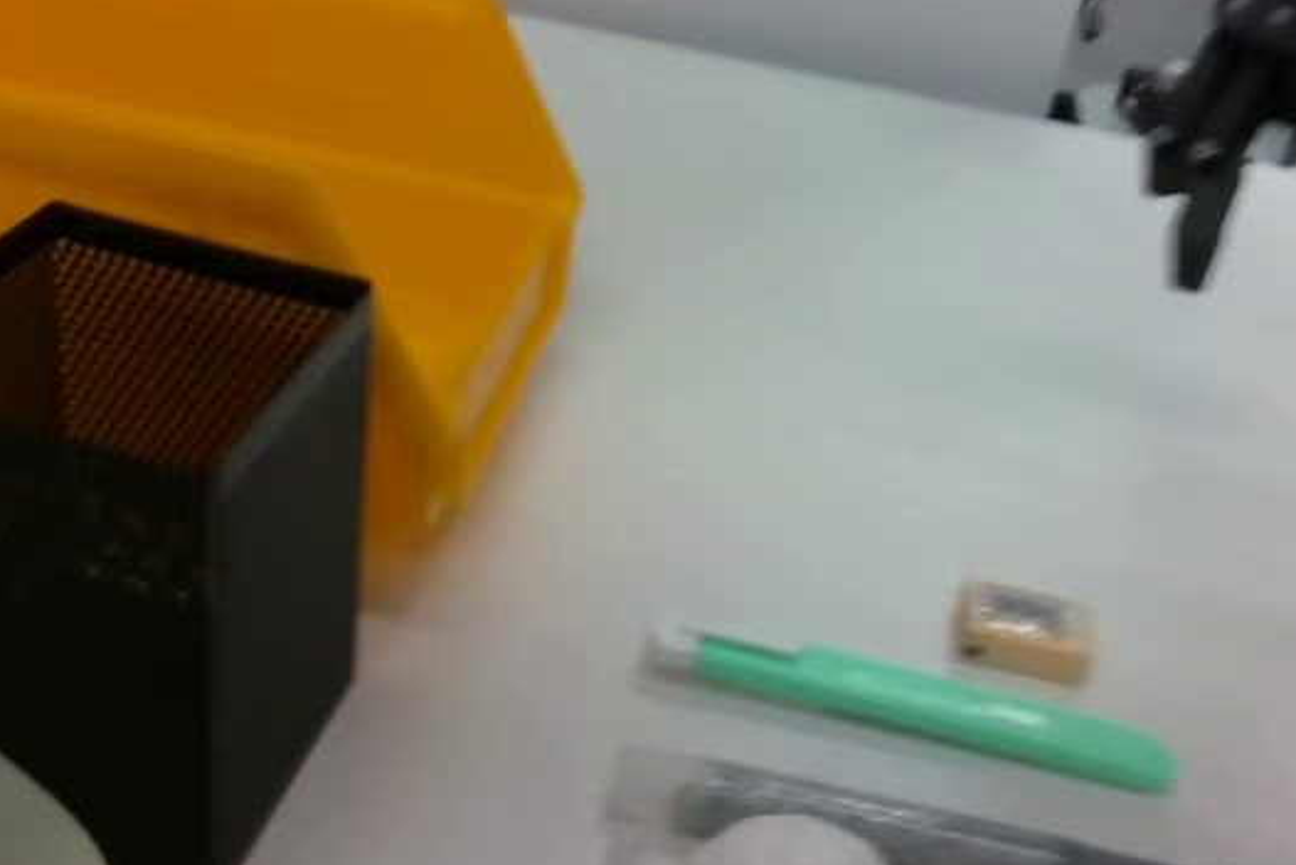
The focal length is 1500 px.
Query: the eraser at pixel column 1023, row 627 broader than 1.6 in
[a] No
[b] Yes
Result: a
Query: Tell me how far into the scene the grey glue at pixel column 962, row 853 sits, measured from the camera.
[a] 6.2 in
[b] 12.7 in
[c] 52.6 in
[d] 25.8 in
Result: b
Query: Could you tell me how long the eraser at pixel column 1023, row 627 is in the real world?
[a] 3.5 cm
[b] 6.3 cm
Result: a
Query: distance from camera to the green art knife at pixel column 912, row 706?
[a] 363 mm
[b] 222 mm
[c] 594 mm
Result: a
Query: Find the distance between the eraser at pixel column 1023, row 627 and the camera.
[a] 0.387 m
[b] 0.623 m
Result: a
